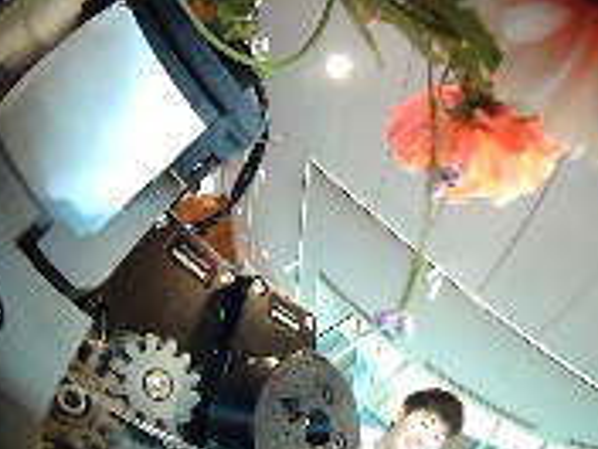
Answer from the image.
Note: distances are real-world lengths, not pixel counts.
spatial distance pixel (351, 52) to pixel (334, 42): 0.28 m
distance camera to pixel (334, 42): 2.06 m
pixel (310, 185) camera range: 3.29 m
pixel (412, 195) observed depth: 2.01 m
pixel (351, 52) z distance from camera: 1.94 m
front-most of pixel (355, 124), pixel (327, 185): pixel (355, 124)
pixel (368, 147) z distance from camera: 2.21 m
